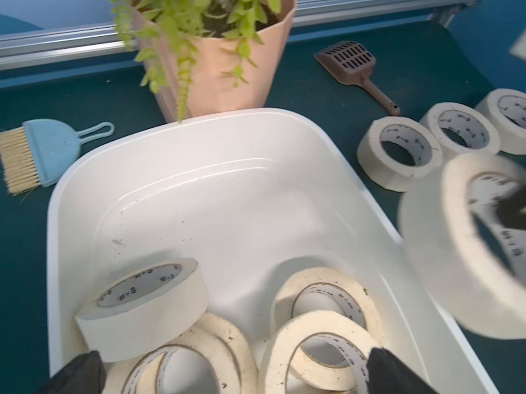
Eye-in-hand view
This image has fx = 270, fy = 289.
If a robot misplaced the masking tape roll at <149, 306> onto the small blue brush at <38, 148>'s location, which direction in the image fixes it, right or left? right
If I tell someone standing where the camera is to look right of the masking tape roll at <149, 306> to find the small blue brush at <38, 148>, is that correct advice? no
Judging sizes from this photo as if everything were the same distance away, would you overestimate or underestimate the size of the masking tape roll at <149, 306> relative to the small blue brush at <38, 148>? overestimate
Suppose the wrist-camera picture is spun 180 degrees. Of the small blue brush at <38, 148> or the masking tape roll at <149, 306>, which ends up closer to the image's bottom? the small blue brush
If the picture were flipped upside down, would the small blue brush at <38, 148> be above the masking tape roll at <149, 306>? no
